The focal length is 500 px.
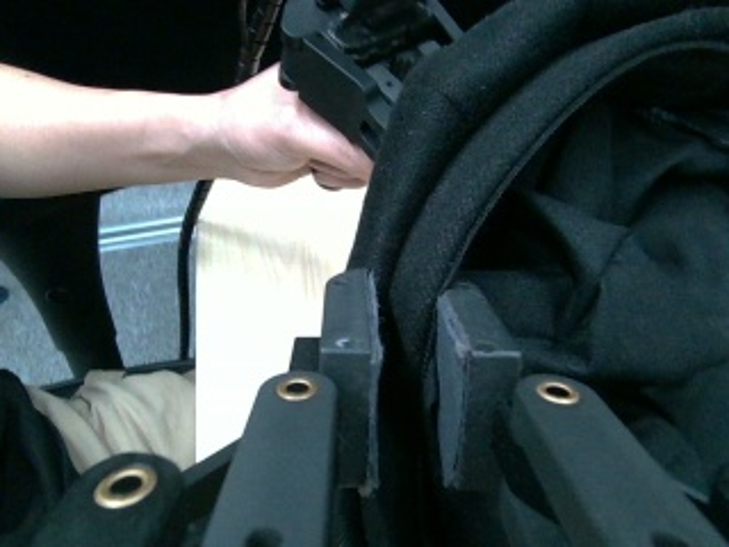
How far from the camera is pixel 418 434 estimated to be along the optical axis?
9.6 centimetres

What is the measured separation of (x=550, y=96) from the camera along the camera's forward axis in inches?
3.78

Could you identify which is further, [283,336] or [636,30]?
[283,336]

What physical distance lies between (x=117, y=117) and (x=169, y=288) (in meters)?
0.94

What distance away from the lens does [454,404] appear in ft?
0.26

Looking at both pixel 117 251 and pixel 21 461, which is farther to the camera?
pixel 117 251

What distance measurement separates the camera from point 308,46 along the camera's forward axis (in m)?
0.19

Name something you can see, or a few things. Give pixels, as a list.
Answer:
- cloth [607,229]

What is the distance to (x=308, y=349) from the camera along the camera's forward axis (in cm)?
9.1

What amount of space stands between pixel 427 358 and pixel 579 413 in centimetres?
3.3

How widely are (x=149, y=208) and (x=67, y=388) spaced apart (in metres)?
0.95

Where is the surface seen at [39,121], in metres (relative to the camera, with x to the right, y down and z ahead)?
(-0.193, -0.090, 0.285)

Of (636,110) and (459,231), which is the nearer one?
(459,231)

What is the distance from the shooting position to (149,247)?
4.051ft

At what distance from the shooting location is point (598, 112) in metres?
0.15

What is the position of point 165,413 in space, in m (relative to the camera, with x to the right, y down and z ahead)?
(-0.161, 0.113, 0.392)

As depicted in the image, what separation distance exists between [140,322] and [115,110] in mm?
922

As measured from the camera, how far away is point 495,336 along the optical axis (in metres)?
0.08
